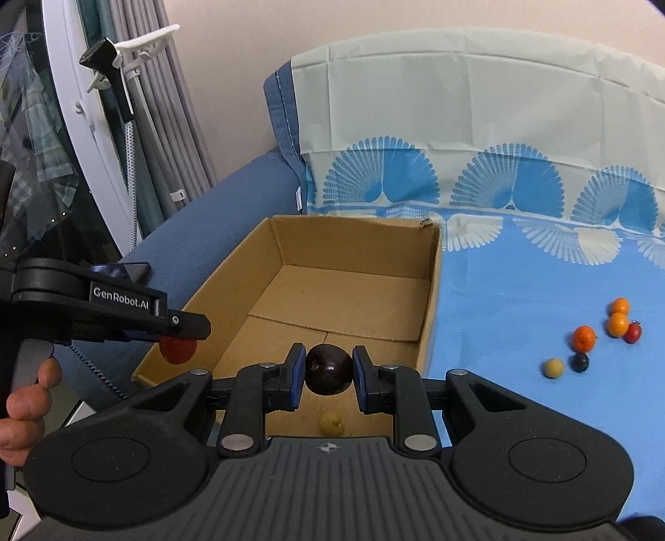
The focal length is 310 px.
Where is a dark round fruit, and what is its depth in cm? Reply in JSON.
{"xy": [328, 365], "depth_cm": 12.5}
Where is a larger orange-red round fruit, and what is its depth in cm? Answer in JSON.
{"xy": [582, 341], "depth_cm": 31.3}
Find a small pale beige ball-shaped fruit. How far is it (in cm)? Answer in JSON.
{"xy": [331, 425], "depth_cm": 30.6}
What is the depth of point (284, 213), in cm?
64.6
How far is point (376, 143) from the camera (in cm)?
62.7
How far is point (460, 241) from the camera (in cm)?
56.3
